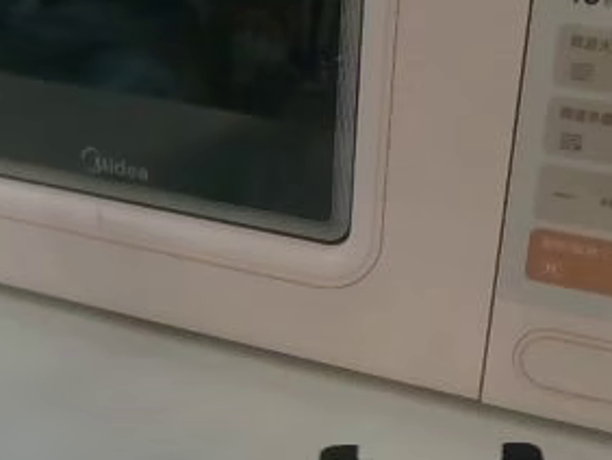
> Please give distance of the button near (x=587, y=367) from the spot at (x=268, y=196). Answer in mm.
approx. 150 millimetres
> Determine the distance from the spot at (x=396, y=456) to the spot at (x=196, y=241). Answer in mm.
approx. 128 millimetres
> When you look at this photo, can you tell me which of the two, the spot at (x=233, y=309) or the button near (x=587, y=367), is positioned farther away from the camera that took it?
the spot at (x=233, y=309)
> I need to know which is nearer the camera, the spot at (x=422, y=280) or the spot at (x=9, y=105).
the spot at (x=422, y=280)
